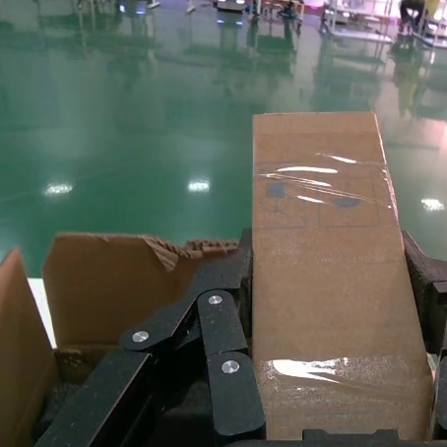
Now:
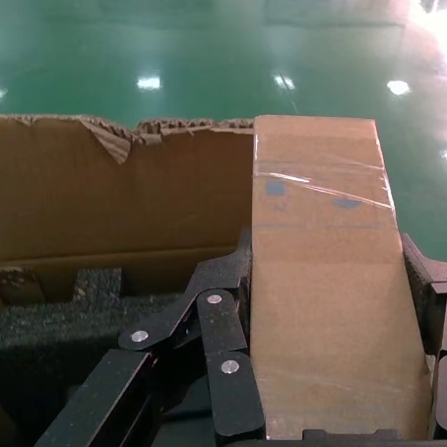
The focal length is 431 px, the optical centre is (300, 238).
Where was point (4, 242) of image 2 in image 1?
[72, 329]
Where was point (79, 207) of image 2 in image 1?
[142, 304]
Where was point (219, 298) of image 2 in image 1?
on the gripper
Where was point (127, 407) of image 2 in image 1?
on the gripper
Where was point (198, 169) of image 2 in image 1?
hidden
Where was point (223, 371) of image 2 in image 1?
on the gripper
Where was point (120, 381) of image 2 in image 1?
on the gripper
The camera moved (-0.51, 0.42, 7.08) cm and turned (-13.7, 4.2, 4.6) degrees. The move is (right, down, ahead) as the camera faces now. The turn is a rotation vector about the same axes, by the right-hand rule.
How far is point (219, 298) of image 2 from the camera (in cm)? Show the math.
Same point in image 1: it moves with the camera, so can't triangulate
Depth: about 11.5 cm
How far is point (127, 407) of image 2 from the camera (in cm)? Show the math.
Same point in image 1: it moves with the camera, so can't triangulate
Depth: about 8.7 cm
